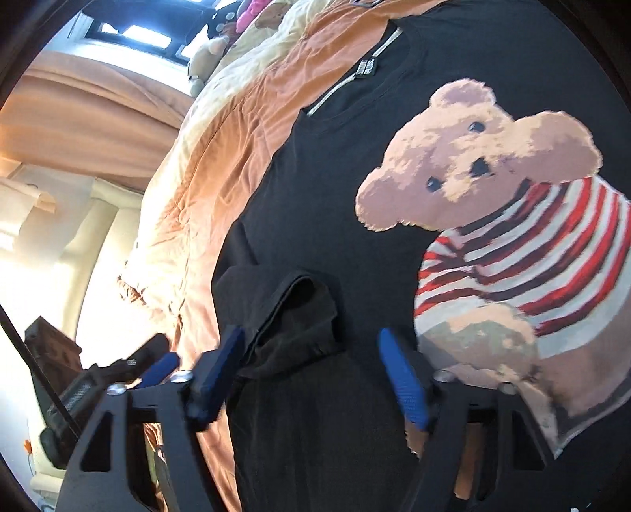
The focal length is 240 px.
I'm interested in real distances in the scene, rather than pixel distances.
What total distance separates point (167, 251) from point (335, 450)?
807 mm

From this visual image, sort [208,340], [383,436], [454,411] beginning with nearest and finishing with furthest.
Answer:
[454,411] → [383,436] → [208,340]

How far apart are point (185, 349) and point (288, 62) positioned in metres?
0.801

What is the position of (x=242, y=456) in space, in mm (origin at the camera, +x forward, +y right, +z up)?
(210, -80, -225)

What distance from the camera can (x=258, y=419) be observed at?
208 mm

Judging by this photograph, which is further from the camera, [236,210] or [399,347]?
[236,210]

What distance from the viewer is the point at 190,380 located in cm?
6.9

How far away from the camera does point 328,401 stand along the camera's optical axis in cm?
15.8

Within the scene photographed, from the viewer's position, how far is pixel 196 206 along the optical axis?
0.645 m

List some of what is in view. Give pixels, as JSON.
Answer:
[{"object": "folded sleeve", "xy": [292, 319]}]

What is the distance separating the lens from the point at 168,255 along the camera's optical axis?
2.423 ft

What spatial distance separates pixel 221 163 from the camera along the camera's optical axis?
58.9cm

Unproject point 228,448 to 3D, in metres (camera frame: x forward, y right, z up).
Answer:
(0.268, -0.122, -0.274)

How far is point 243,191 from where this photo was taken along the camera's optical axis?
47.8cm

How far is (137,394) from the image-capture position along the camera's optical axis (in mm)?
60

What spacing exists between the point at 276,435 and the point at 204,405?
0.172 m

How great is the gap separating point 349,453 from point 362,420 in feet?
0.093

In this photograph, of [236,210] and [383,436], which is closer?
[383,436]
